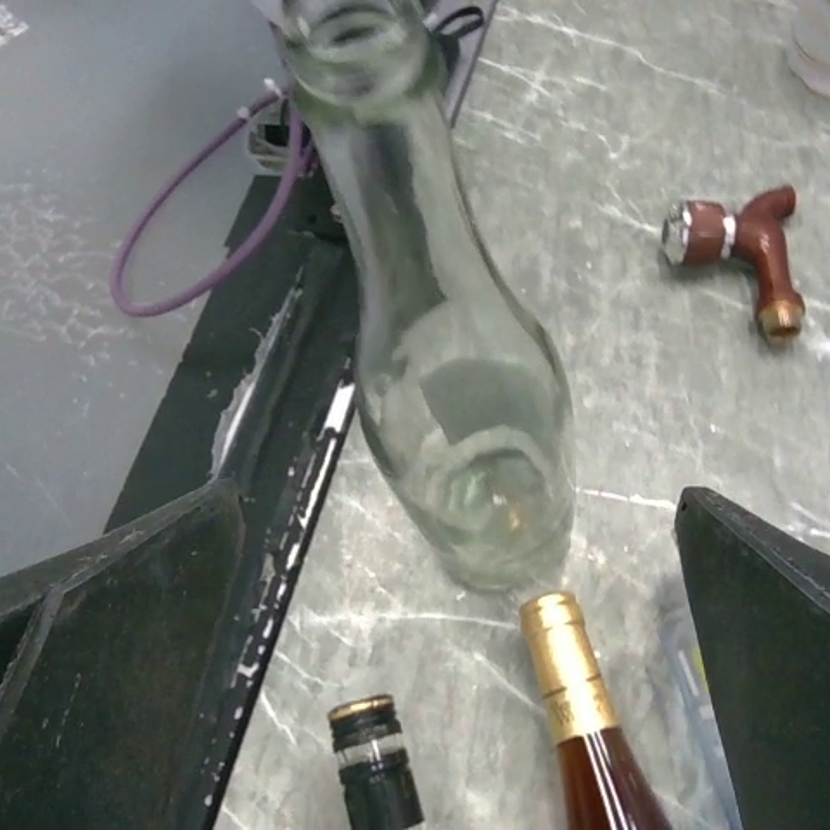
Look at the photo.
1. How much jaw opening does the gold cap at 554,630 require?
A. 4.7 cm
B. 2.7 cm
B.
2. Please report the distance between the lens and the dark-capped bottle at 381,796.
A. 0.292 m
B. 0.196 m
A.
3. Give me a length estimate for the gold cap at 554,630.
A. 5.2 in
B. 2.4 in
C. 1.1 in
B.
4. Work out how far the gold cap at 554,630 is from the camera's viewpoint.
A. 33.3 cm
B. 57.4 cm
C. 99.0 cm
A.
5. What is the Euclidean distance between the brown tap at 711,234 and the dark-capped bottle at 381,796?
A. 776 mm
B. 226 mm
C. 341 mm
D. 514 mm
C.
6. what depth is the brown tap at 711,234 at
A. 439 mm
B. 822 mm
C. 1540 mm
A.
